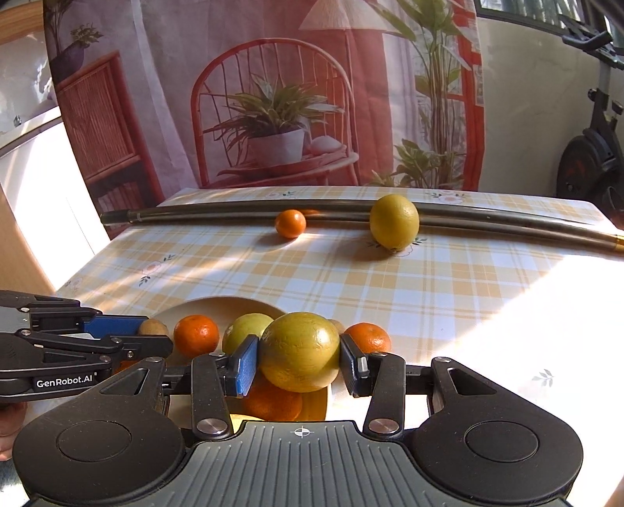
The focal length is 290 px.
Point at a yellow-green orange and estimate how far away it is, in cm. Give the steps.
Pixel: (300, 345)
Edge pixels: (297, 392), (300, 312)
Span in pixels = √((300 - 297)² + (392 - 312)²) = 80 px
True span ≈ 3.8 cm
Depth = focal length · true span / span in pixels = 290 · 3.8 / 80 = 13.8 cm
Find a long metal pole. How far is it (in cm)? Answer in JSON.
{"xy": [159, 215], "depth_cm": 48.7}
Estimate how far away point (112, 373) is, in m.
0.132
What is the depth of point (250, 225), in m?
0.412
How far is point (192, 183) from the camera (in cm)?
68.8
